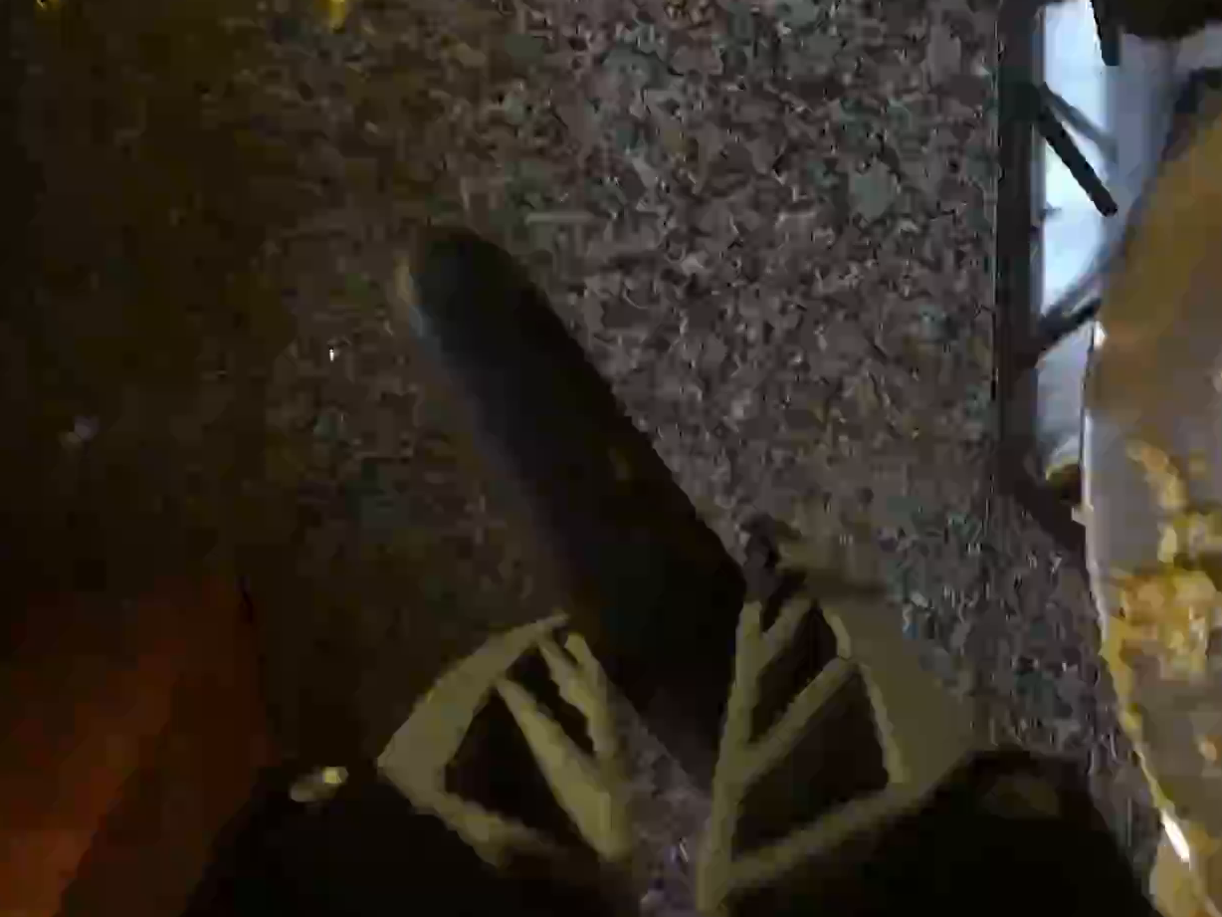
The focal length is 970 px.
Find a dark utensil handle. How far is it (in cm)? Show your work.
Location: (640, 566)
Opposite edges: (529, 531), (654, 451)
Size in the image = sqrt((654 - 529)^2 + (531 - 451)^2) = 148 px
Physical size: about 1.7 cm
Depth = focal length * physical size / size in the image = 970 * 1.7 / 148 = 11.1 cm
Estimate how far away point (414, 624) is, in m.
0.56
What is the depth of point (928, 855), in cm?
6.9
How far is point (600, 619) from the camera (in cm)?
10.6
